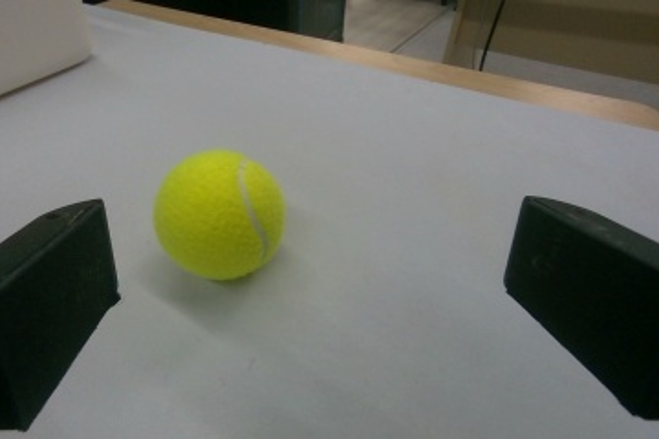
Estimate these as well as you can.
Would the ball be right of centre in a horizontally flipped copy of this image? -> yes
Say someone nudges the ball straight toward the middle of the picture. Would it slide right or left? -> right
